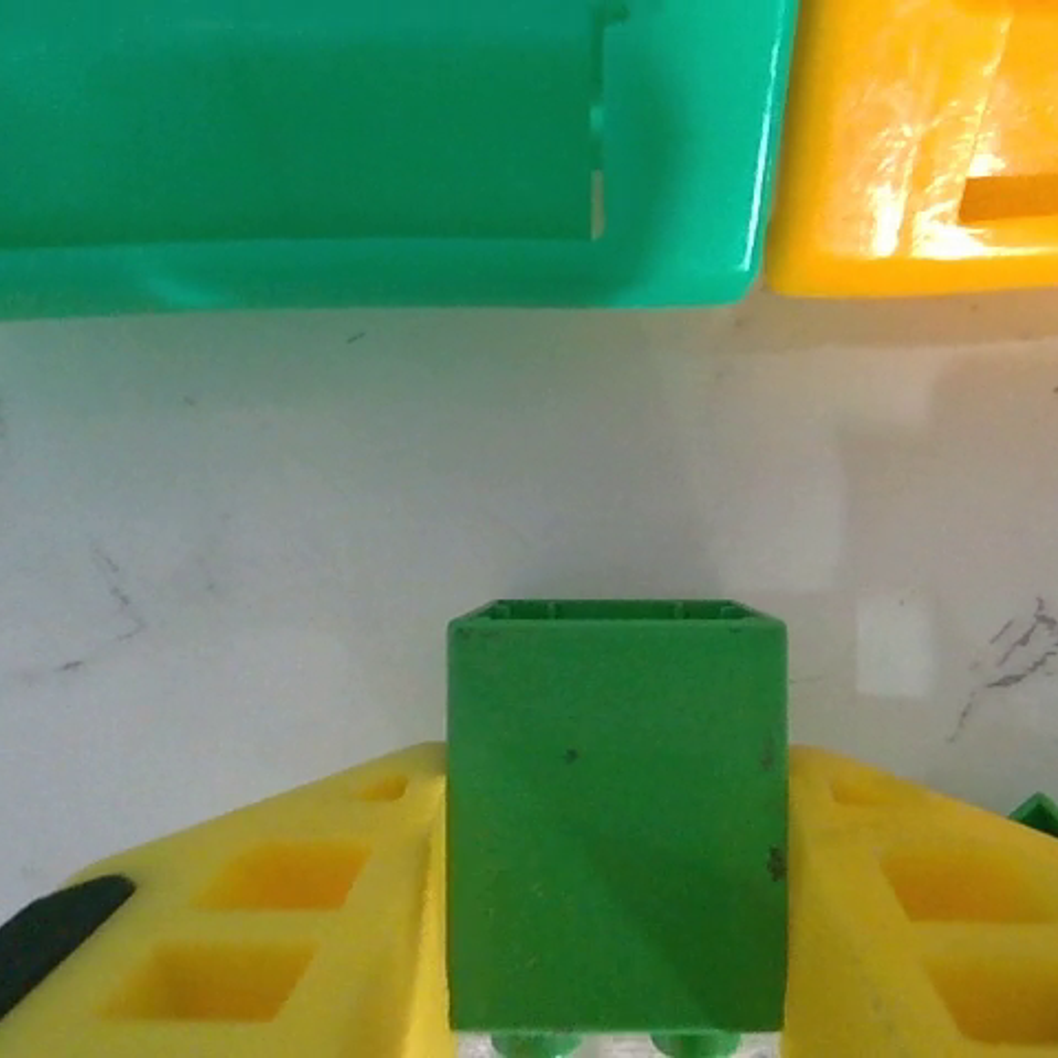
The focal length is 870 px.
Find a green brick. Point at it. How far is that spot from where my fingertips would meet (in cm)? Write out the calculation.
Where the fingertips would meet: at (618, 794), depth ≈ 9.5 cm
Green brick: at (620, 781), depth ≈ 8.0 cm
Forward = object depth - fingertip depth = 8.0 - 9.5 = -1.5 cm
Right of the fingertips ≈ 0.0 cm
Down from the fingertips ≈ -0.6 cm
Total distance = sqrt(forward^2 + right^2 + down^2) = sqrt((-1.5)^2 + 0.0^2 + (-0.6)^2) = 1.6 cm
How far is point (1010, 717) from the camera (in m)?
0.114
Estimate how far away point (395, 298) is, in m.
0.083
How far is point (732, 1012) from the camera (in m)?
0.079
